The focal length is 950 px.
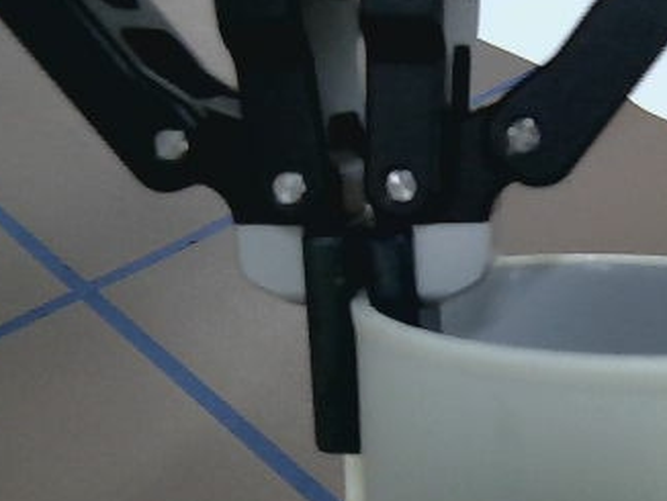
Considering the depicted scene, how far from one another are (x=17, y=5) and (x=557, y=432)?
10.6 cm

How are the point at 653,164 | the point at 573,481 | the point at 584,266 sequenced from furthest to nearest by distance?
the point at 653,164 > the point at 584,266 > the point at 573,481

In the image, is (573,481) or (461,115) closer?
(573,481)

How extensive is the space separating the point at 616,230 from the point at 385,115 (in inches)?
18.17

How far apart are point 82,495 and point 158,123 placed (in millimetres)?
322

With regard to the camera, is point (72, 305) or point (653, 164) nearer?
point (72, 305)

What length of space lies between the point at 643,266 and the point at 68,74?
0.121 metres

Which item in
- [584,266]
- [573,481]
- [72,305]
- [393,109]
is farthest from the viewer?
[72,305]

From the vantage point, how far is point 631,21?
0.433 feet

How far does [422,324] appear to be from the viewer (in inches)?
6.27

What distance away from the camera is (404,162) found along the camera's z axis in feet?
0.478

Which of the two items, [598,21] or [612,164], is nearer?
[598,21]

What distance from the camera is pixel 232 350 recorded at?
0.511m

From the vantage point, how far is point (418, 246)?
0.151 metres

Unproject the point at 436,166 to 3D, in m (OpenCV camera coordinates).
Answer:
(0.016, -0.013, 0.145)

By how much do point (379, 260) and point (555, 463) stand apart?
0.150 feet

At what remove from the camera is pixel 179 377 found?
0.497m

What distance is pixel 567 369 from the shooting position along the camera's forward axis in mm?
119

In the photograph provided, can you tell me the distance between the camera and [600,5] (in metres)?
0.133

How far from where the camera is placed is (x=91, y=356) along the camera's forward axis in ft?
1.689

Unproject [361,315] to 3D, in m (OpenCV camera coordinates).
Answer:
(0.004, 0.010, 0.151)

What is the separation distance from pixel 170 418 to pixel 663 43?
0.382 metres

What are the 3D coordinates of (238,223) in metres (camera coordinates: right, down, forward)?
(-0.015, -0.004, 0.160)
